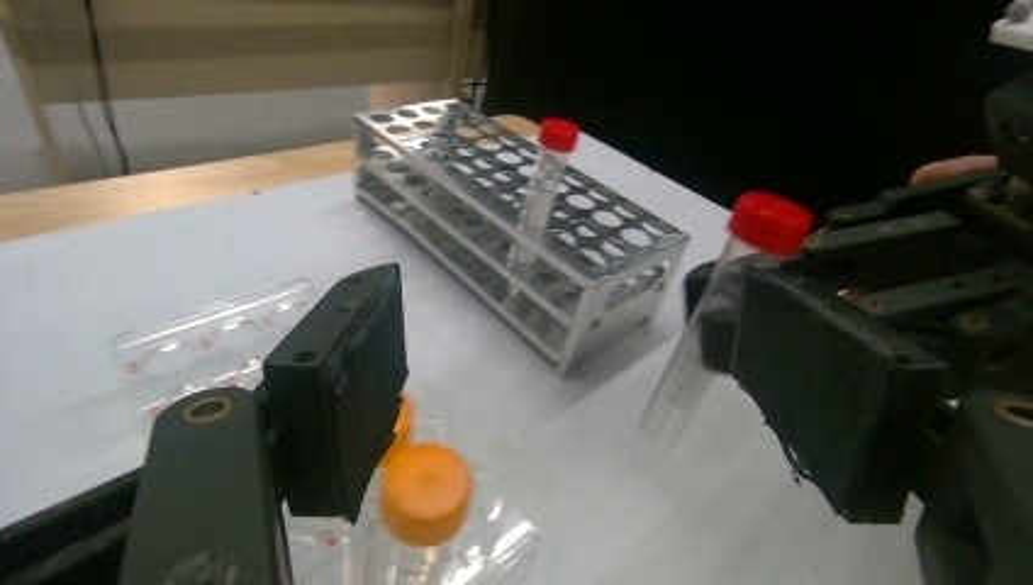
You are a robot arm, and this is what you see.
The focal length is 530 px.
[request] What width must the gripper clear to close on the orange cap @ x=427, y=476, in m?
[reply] approx. 0.019m
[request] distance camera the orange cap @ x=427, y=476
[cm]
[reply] approx. 11.9cm
